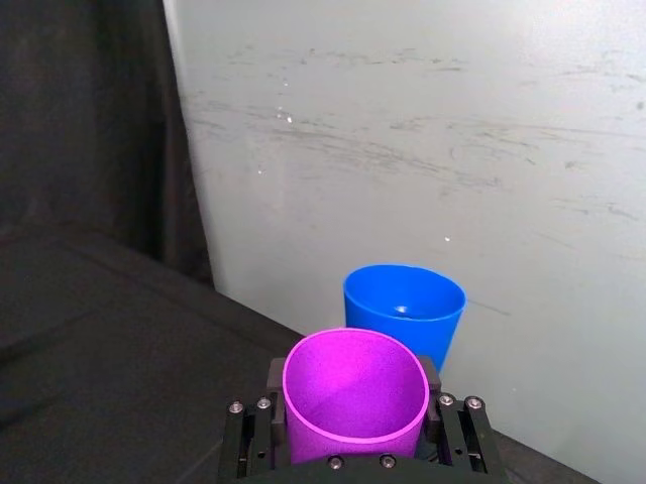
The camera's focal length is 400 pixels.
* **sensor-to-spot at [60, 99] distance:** 68 cm
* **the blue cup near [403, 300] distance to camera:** 23 cm
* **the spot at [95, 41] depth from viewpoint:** 69 cm
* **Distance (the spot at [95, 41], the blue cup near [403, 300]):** 75 cm
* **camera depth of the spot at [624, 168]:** 43 cm
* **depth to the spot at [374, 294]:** 23 cm
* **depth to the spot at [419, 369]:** 14 cm
